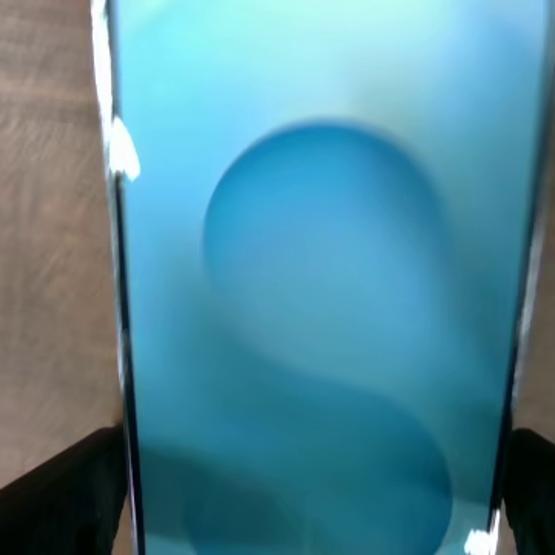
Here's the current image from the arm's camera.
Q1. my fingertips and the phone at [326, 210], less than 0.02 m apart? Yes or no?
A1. No.

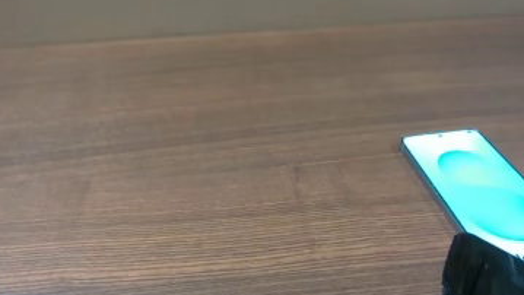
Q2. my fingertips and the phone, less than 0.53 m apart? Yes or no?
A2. Yes.

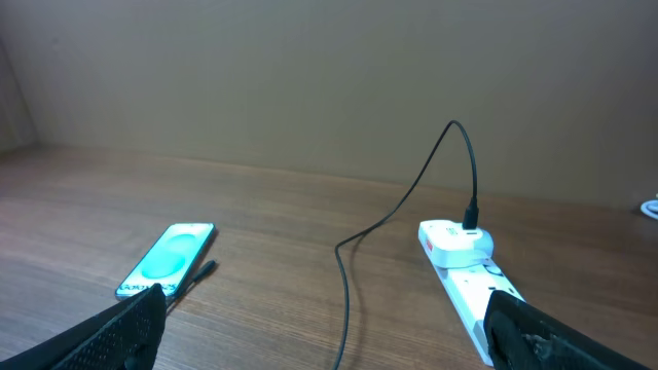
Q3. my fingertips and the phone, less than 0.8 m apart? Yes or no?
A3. Yes.

